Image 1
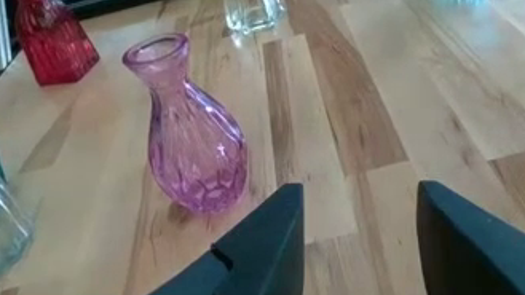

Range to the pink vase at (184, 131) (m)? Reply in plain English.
Roughly 0.308 meters.
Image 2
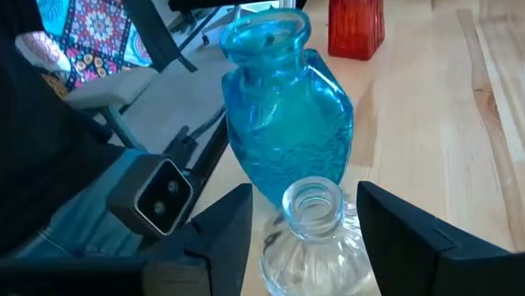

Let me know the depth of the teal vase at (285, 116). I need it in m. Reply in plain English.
Maybe 0.151 meters.
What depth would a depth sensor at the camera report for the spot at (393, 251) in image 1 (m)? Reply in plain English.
0.278 meters, roughly.
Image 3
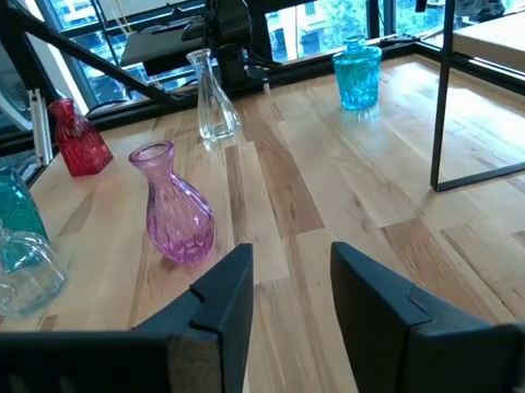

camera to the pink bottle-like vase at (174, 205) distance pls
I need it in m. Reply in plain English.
0.302 meters from the camera.
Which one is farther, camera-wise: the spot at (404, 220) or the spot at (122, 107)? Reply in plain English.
The spot at (122, 107) sits farther back.
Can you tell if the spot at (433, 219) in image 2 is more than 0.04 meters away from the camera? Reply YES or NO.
YES
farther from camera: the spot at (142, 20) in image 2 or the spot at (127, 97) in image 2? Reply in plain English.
The spot at (142, 20) in image 2 is the farther one.
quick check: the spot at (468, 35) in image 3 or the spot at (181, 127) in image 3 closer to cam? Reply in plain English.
The spot at (468, 35) in image 3 is closer.
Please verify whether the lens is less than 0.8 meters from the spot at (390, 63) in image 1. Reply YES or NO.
YES
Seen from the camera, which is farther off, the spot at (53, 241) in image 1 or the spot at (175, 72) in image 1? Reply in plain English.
The spot at (53, 241) in image 1 is the more distant one.
